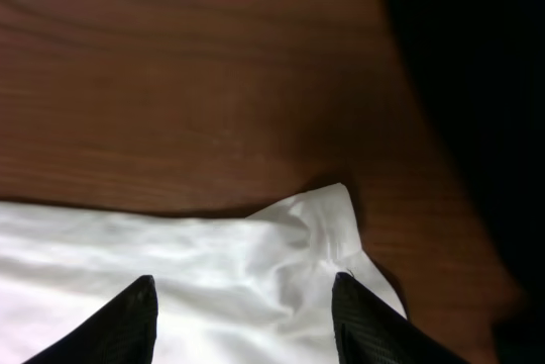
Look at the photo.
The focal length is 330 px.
the cloth at 241,293 camera depth ... 0.195 m
